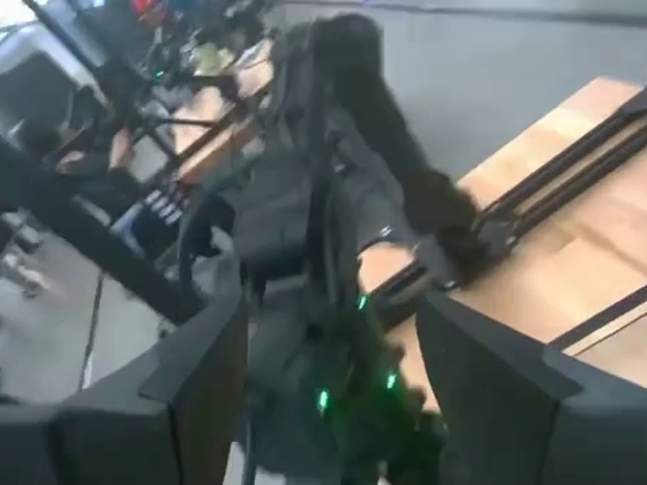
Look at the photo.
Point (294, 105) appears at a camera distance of 35 cm.
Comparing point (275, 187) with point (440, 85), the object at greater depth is point (440, 85).
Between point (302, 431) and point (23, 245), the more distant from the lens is point (23, 245).
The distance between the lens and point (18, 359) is 368 cm.
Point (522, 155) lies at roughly 80 cm from the camera.
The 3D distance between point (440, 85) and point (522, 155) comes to 241 cm.
